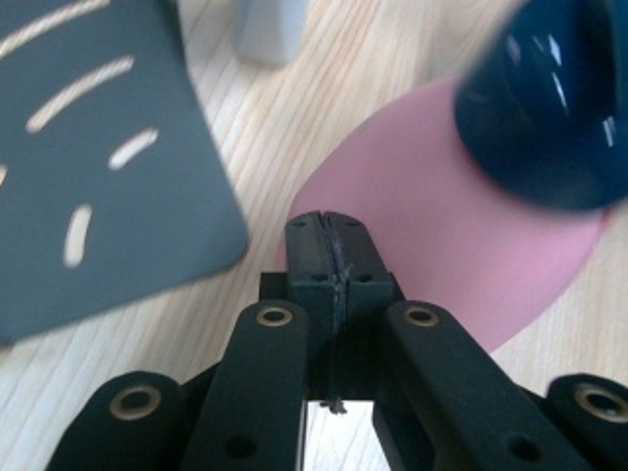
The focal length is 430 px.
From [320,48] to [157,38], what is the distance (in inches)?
3.19

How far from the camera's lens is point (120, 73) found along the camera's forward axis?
193 mm

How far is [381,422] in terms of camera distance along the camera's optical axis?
7.9cm

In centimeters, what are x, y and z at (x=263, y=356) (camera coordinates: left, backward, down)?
(0.8, -6.5, 1.9)

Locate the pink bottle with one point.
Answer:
[446, 226]

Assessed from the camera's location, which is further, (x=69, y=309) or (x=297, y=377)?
(x=69, y=309)

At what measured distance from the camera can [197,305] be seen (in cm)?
17.0

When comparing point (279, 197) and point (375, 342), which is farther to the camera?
point (279, 197)

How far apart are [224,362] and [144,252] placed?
12.2 cm

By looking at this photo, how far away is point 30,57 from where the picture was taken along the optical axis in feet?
0.616

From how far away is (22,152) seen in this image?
0.572 feet

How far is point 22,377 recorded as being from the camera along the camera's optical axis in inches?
5.95

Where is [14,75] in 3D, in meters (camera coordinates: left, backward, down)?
(0.137, -0.184, -0.073)

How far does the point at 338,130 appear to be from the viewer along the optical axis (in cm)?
20.6

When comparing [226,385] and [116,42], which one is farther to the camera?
[116,42]

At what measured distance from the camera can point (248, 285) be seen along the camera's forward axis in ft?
0.576

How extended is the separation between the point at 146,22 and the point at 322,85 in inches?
3.64

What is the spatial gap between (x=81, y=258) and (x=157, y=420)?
0.136 m
